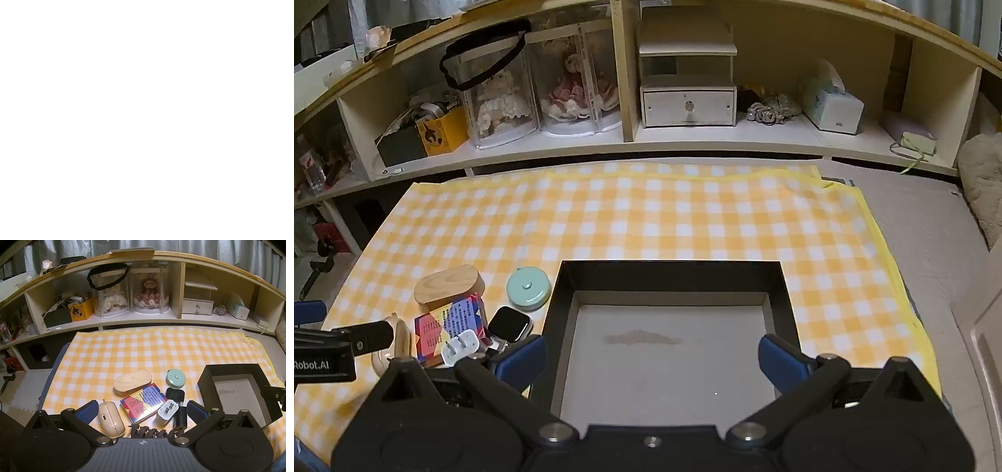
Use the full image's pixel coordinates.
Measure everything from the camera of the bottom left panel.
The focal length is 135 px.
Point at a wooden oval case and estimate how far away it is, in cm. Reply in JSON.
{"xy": [132, 382], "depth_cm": 30.0}
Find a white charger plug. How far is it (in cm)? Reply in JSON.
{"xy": [167, 412], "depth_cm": 23.7}
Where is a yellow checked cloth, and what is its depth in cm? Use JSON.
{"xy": [125, 350], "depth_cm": 39.4}
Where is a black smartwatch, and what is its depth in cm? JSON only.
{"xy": [175, 394], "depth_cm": 29.6}
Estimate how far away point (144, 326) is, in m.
0.554
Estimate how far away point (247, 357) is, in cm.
38.0
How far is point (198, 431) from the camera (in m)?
0.066
